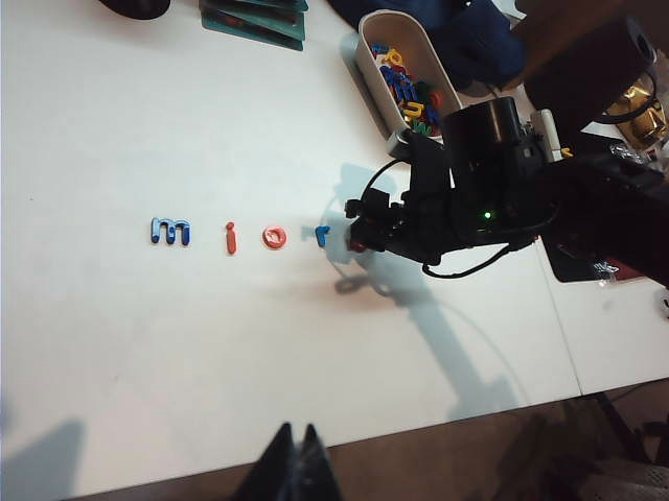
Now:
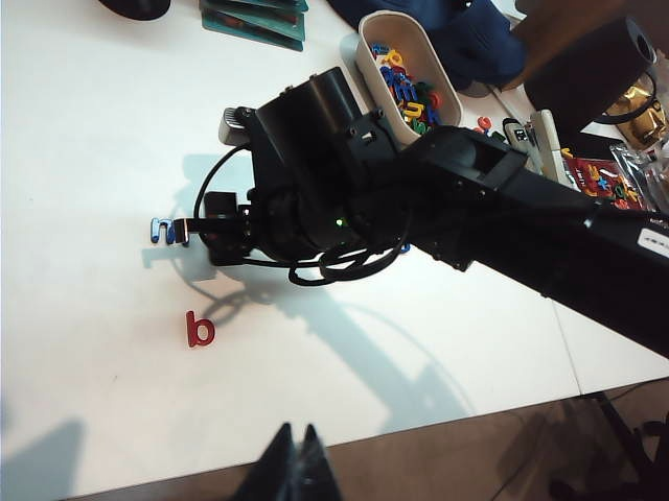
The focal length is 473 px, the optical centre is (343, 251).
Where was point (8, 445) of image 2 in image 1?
[8, 445]
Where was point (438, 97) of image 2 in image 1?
[439, 97]
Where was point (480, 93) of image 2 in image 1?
[480, 92]
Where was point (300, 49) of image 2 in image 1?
[300, 49]
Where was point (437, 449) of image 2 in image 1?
[437, 449]
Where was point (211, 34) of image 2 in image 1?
[212, 34]
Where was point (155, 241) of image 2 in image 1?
[155, 241]
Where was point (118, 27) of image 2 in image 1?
[119, 27]
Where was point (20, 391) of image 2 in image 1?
[20, 391]
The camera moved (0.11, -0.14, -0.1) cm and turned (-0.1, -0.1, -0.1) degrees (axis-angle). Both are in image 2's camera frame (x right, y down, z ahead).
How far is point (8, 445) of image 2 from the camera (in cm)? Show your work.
In image 1: (8, 445)
Lens distortion: small
Without the rotation = (8, 445) rotated by (0.1, 0.1, 0.1) degrees = (9, 443)
Shift in y = 443 - 445 = -2 px, too small to triangulate
Estimated depth ≈ 33.6 cm
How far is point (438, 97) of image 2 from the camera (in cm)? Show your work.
In image 1: (439, 97)
Lens distortion: small
Without the rotation = (439, 97) rotated by (0.1, 0.1, 0.1) degrees = (440, 96)
Shift in x = 440 - 438 = 2 px, too small to triangulate
Estimated depth ≈ 66.5 cm
